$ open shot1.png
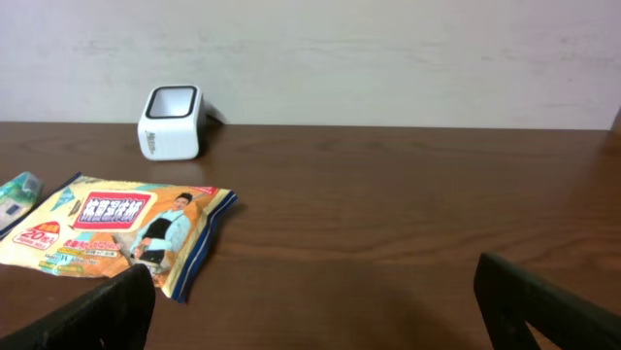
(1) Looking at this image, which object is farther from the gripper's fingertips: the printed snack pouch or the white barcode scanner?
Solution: The white barcode scanner
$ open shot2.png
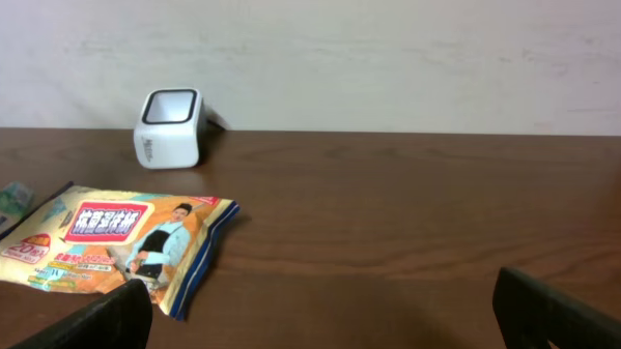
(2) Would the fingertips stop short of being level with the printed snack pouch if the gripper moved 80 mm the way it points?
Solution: Yes
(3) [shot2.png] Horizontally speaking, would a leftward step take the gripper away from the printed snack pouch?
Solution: No
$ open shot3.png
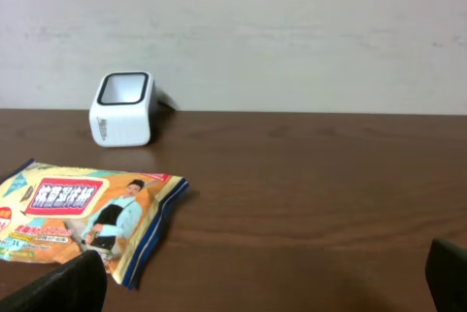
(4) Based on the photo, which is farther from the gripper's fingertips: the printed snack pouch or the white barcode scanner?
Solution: The white barcode scanner
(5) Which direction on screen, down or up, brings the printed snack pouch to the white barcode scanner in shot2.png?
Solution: Up
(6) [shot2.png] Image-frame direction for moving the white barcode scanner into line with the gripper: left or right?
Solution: Right
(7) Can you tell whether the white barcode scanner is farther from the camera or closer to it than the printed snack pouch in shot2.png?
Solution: Farther
